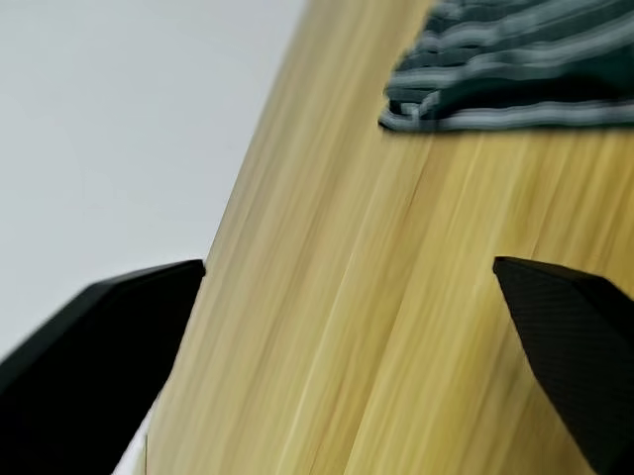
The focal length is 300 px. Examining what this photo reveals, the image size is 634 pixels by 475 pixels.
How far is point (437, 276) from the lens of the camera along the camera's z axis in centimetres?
19.1

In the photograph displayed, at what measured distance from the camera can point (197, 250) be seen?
673 millimetres

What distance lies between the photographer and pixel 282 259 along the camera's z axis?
360 millimetres

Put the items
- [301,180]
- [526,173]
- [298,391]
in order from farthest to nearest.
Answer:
[301,180] > [298,391] > [526,173]

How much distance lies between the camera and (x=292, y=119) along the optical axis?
1.614 feet

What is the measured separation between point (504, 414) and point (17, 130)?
742mm

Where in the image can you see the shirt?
(515, 68)

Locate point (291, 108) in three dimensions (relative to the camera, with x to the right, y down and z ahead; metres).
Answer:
(-0.056, -0.250, 0.518)

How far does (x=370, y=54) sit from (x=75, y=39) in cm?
52.1

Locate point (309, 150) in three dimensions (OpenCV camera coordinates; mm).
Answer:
(-19, -137, 402)

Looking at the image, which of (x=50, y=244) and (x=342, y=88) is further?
(x=50, y=244)

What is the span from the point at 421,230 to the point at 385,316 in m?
0.07

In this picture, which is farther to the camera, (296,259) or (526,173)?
(296,259)

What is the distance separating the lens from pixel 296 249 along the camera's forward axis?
340 millimetres

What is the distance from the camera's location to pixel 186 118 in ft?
2.02

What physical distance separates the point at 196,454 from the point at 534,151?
468mm

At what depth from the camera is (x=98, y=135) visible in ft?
1.80

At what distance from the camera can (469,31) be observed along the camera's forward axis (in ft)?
0.78
